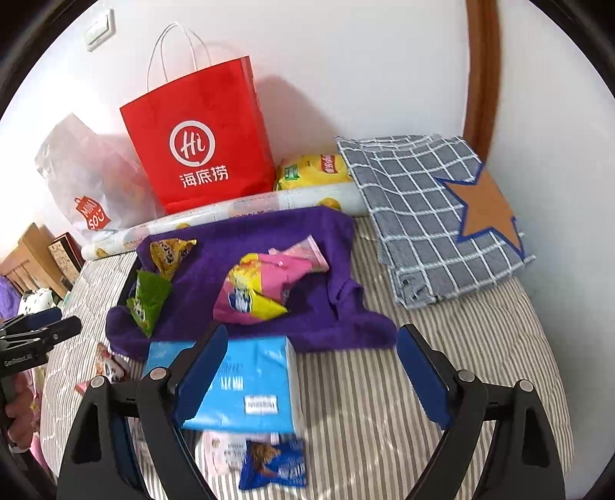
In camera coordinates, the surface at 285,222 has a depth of 35 cm.
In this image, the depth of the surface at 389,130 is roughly 43 cm.
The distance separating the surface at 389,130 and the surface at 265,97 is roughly 27 cm.
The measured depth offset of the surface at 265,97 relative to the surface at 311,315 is 10 cm.
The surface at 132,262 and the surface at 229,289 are 29 cm apart.
